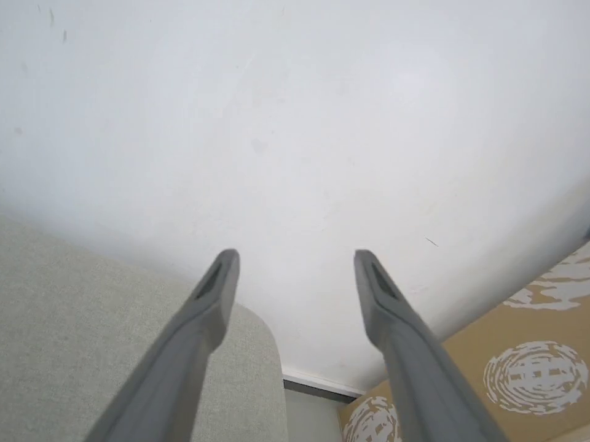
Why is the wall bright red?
It isn't red; the wall is white.
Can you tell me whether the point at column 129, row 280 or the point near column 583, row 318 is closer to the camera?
The point at column 129, row 280.
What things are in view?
A wall, two gripper fingers, a greyish flat surface with a rounded corner, a patterned item
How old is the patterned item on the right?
I can't tell its age from the photo.
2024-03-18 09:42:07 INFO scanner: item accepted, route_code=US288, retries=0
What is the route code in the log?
The route code is US288.
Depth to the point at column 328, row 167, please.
0.438 meters.
